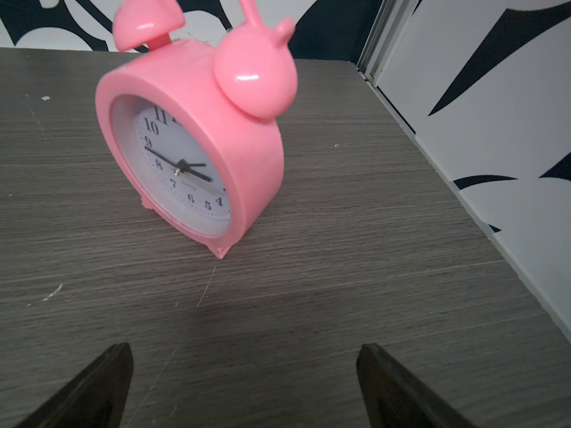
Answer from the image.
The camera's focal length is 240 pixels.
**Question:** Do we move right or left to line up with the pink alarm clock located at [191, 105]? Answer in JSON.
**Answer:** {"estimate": "left"}

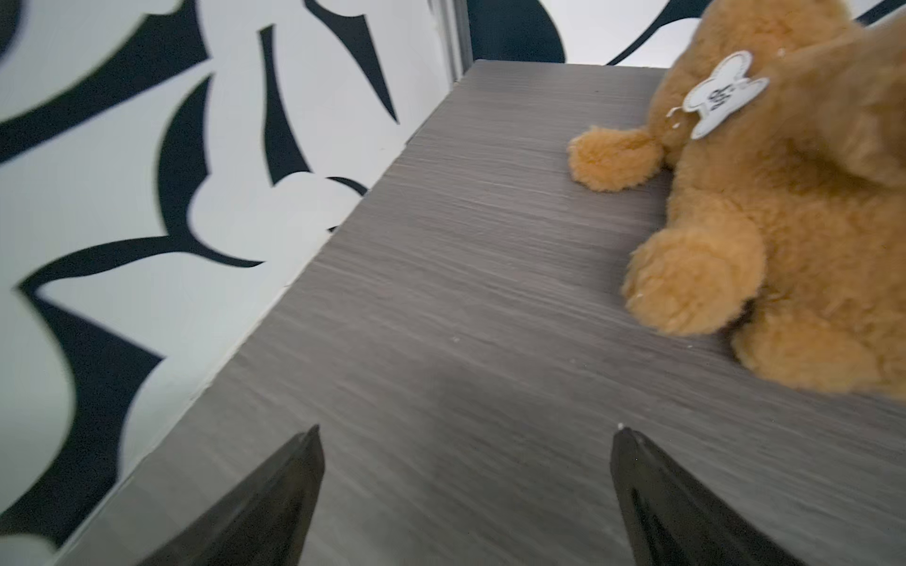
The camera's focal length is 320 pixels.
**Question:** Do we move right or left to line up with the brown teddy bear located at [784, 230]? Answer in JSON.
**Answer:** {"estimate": "right"}

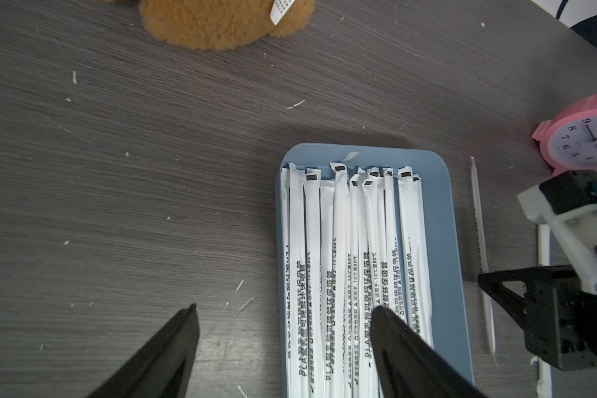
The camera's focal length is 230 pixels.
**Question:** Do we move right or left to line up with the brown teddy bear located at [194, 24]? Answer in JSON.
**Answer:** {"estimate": "left"}

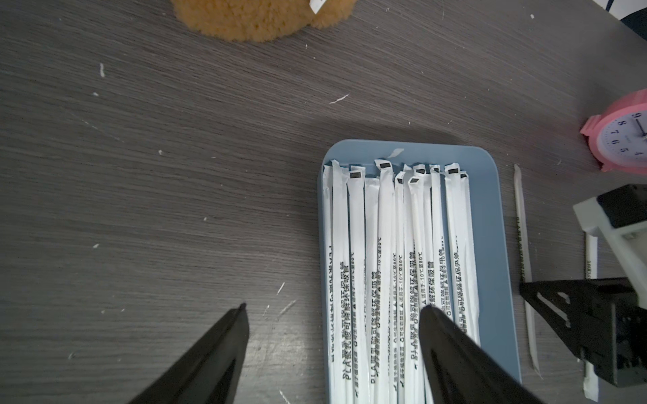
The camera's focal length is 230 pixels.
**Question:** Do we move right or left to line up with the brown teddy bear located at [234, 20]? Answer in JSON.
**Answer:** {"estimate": "left"}

